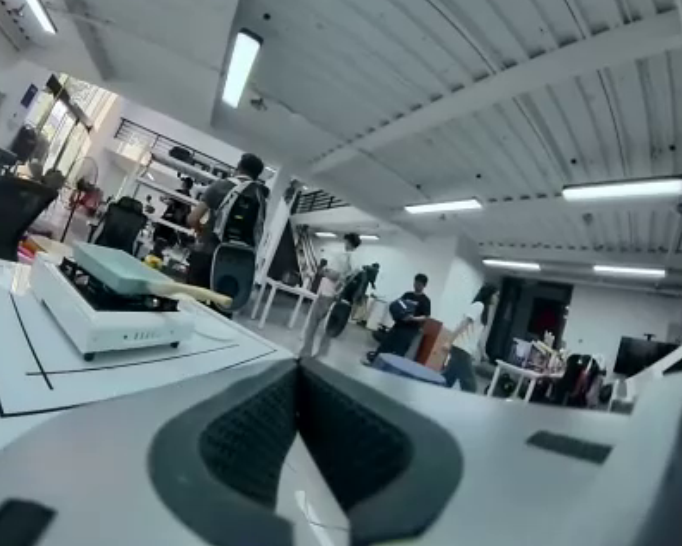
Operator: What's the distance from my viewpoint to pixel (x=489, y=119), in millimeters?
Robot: The depth is 2083 mm.
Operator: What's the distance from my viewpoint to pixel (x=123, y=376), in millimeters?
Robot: The depth is 320 mm.
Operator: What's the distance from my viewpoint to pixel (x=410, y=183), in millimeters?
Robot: The depth is 3883 mm.
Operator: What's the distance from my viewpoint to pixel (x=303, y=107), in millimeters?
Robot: The depth is 2692 mm.
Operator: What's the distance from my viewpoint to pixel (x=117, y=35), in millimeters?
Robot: The depth is 1523 mm.
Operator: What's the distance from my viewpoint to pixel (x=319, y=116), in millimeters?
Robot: The depth is 2812 mm.
